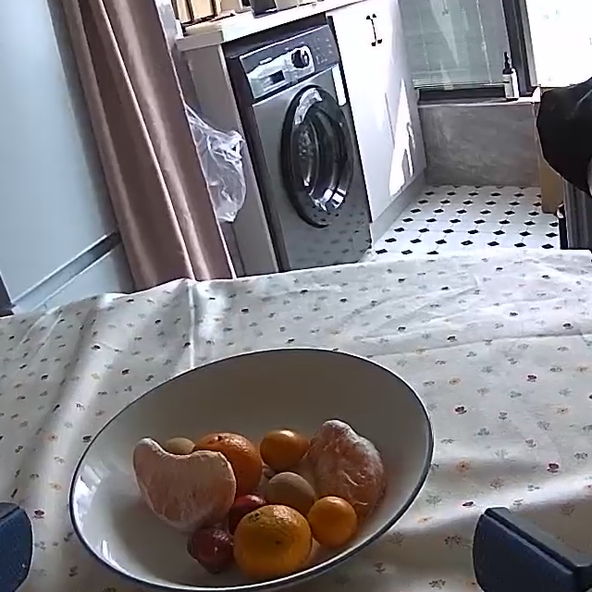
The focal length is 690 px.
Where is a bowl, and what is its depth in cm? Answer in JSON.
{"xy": [400, 424], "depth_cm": 38.6}
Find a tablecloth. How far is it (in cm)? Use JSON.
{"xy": [536, 363], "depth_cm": 44.8}
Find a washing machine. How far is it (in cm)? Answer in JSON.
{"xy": [307, 151], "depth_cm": 200.9}
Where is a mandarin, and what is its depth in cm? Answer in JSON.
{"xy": [272, 538], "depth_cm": 32.3}
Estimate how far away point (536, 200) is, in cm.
251.1
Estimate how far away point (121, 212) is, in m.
1.415
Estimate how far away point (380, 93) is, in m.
2.456
